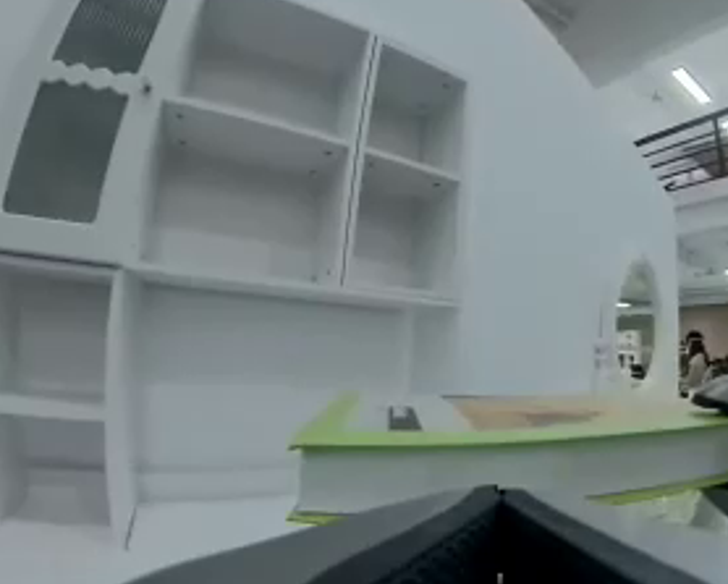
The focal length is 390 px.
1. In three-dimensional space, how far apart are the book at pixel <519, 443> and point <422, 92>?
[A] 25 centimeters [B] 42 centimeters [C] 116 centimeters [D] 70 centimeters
[C]
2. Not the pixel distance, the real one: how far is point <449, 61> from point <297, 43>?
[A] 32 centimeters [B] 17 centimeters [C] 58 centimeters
[C]
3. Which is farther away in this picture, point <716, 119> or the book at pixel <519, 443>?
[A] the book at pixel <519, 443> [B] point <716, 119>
[B]
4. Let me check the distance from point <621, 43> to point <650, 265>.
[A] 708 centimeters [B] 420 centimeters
[B]
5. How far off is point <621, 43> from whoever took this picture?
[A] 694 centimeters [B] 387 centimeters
[B]
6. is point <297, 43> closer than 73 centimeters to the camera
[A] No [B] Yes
[A]
